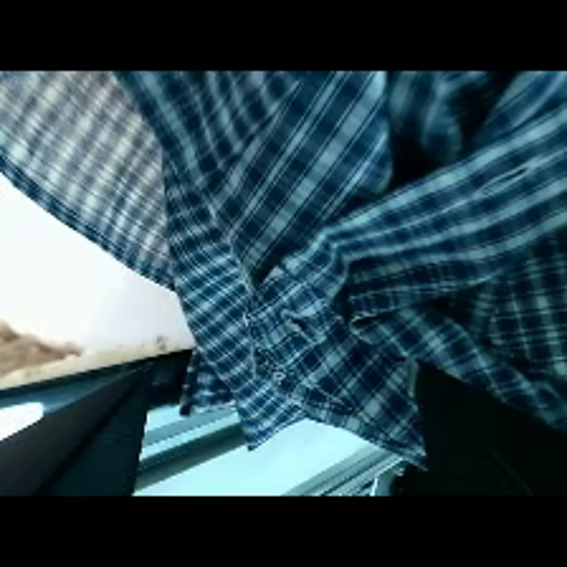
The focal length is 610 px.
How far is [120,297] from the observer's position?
0.280m

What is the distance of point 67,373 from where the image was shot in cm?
27.2

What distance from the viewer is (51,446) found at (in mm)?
97

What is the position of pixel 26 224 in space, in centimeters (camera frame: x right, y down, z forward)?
(-9.2, -2.7, 23.6)

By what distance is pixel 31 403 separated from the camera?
264 mm

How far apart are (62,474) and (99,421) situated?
0.75 inches

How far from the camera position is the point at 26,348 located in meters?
0.254

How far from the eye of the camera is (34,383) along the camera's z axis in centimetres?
26.2

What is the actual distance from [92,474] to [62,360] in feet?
0.622

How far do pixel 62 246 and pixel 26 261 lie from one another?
0.051ft

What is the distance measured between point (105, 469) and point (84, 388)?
0.196m

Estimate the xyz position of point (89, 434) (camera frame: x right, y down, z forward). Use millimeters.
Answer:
(-30, 24, 104)

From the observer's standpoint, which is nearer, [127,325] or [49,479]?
[49,479]

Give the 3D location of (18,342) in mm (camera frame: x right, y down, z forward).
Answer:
(-101, 21, 251)

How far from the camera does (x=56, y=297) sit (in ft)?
0.842

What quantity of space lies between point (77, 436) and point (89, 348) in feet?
0.596

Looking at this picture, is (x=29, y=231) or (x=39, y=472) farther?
(x=29, y=231)

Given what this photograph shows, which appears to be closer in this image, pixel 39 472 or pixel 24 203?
pixel 39 472

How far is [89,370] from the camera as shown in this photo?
0.922 ft

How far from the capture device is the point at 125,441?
108 mm
